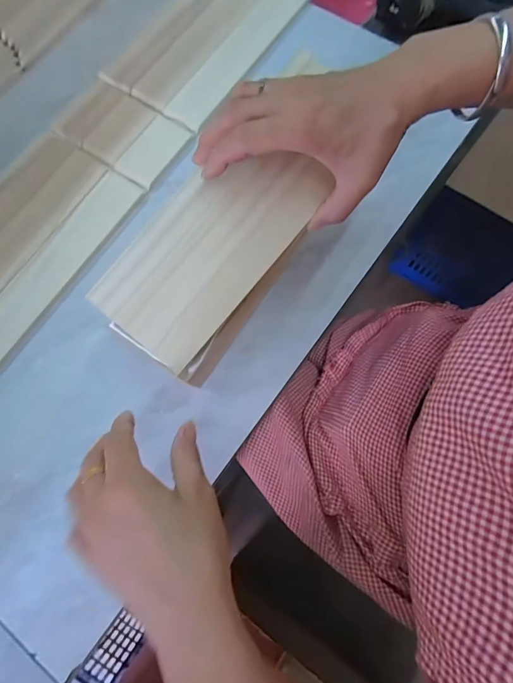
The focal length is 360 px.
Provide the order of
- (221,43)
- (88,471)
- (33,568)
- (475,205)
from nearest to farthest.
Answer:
(88,471) < (33,568) < (221,43) < (475,205)

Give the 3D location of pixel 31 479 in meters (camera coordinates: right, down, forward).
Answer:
(-0.232, 0.142, 0.372)

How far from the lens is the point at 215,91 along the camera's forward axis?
541 millimetres

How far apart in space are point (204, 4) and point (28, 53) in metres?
0.256

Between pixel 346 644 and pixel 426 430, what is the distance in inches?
39.12

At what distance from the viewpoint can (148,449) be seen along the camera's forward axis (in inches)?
14.33

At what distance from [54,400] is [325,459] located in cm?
29.8

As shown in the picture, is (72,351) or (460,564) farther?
(72,351)

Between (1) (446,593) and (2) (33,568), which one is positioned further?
(2) (33,568)

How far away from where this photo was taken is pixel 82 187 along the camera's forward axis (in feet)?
1.475

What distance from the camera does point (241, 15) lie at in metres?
0.529

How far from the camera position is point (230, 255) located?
0.300 metres

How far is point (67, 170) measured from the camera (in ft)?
1.497

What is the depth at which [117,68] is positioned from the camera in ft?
1.598

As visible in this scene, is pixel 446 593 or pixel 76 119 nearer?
pixel 446 593

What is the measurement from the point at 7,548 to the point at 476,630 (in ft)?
1.336

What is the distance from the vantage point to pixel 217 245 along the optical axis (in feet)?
0.976

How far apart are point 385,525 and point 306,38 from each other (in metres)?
0.609

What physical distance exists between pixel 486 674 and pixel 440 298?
102.8 cm

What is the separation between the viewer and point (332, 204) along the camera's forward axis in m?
0.288

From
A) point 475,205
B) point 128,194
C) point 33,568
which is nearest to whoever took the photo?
point 33,568

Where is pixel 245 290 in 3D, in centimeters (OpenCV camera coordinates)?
(-0.9, -4.3, 30.5)

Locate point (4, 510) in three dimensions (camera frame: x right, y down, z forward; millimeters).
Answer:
(-257, 173, 368)
